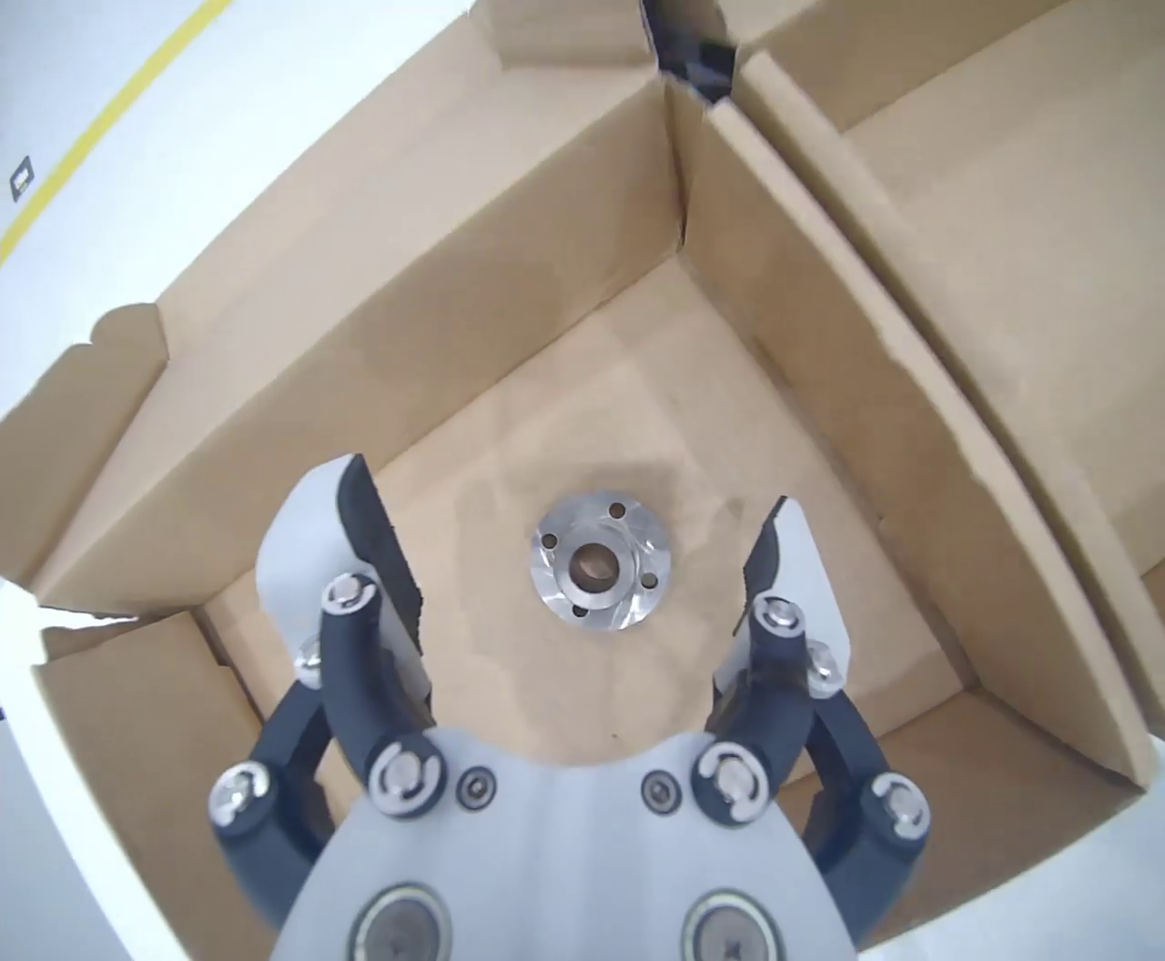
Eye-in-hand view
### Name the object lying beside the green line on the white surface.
The line on the white surface is yellow, not green, and a small dark-edged square mark is beside it.

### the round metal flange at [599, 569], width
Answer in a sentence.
I'd say 5.6 centimeters.

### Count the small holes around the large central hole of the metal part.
Four small holes

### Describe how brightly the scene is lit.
The scene is brightly lit, with the white surface outside the box looking nearly washed out.

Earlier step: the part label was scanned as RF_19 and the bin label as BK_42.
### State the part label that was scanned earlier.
RF_19

